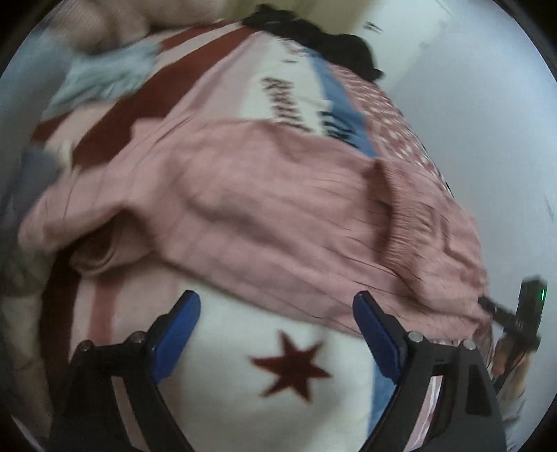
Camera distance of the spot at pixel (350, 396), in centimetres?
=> About 12.1 cm.
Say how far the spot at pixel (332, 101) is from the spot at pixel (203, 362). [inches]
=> Roughly 18.3 in in a straight line.
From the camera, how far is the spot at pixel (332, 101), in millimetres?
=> About 368 mm.
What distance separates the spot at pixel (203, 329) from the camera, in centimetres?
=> It's 11.3 cm away.
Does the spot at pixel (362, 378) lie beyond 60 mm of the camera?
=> Yes
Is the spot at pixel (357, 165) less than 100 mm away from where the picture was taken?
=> No
